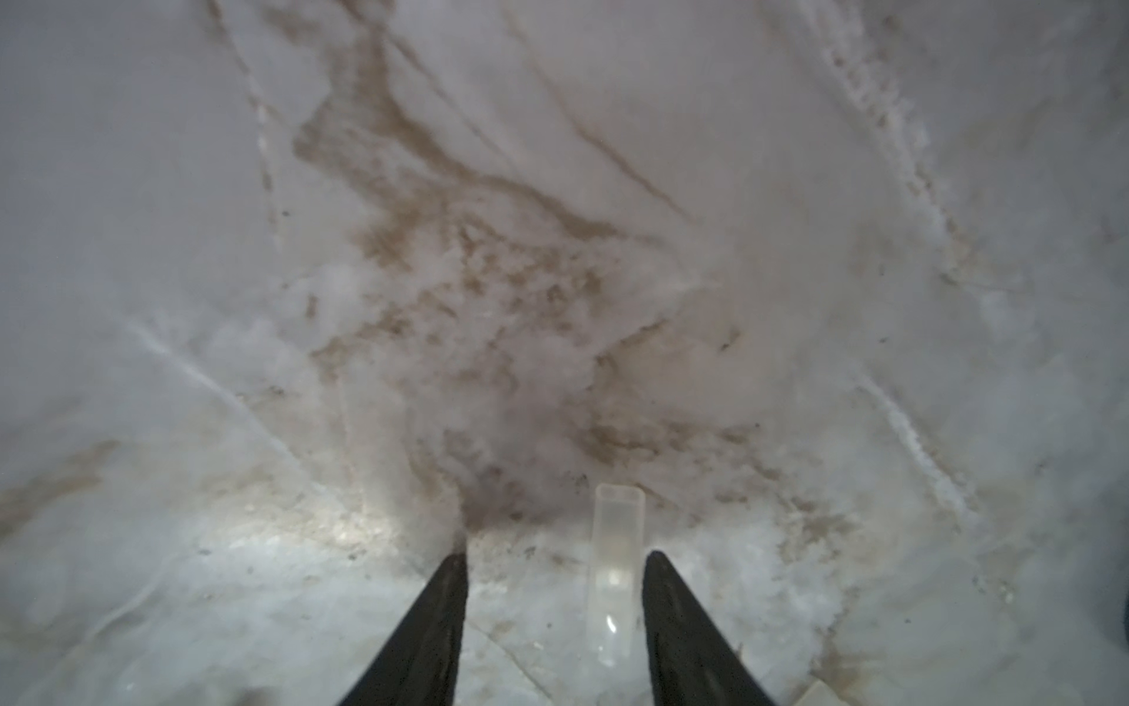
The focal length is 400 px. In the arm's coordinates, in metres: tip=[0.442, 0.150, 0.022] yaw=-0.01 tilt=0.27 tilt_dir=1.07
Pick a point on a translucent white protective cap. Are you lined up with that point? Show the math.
Translucent white protective cap: pixel (617, 525)
Spot straight below the gripper: (556, 560)
Error right in the picture ≈ 0.015 m
Error up in the picture ≈ 0.008 m
Picture right, in the arm's axes = (cos(yaw), sin(yaw)) = (cos(-0.01), sin(-0.01)) = (1.000, -0.010)
Picture up, in the arm's axes = (-sin(yaw), cos(yaw)) = (0.010, 1.000)
Move = error right * picture right + error up * picture up = 0.015 * (1.000, -0.010) + 0.008 * (0.010, 1.000) = (0.015, 0.008) m
New position = tip + move = (0.442, 0.150) + (0.015, 0.008) = (0.457, 0.158) m
Length of the move = sqrt(0.015^2 + 0.008^2) = 0.017 m
Lined up (within 0.02 m)? 0.017 < 0.02, so yes
